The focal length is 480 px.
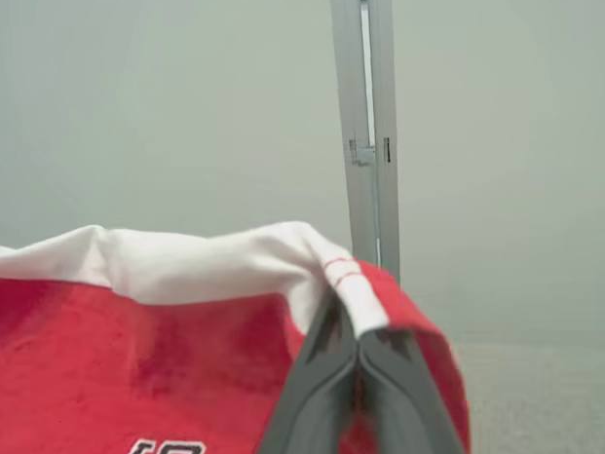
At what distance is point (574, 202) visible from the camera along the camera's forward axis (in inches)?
24.16

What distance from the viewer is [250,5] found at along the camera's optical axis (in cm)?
66.5

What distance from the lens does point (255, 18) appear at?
67.0 cm

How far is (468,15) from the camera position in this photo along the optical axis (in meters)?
0.587

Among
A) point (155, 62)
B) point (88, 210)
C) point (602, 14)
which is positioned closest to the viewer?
point (602, 14)

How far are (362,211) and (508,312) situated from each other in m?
0.268

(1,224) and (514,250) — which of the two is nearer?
(514,250)

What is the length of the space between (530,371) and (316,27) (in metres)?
0.503

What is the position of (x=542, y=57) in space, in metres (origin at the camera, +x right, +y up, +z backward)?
(0.293, 0.206, -0.573)

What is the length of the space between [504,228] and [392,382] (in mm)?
651

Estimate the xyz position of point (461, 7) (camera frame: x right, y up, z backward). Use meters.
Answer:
(0.196, 0.269, -0.587)

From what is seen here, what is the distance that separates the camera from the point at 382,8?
62.0 cm

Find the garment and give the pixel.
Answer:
(11,368)

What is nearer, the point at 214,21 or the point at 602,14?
the point at 602,14

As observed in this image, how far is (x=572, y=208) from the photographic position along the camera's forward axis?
617 millimetres

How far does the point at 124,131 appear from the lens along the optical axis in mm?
804

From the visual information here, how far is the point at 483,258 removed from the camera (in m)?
0.688

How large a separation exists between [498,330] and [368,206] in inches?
10.96
